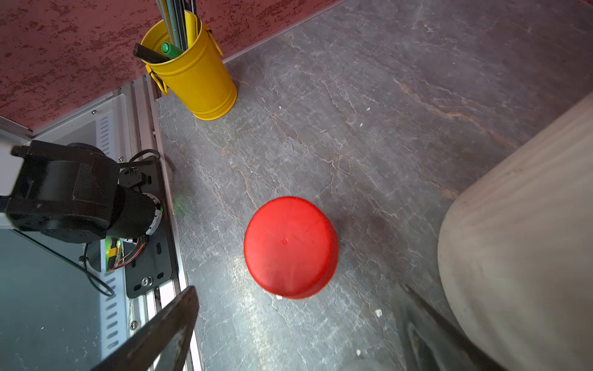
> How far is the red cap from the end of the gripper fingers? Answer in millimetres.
54 mm
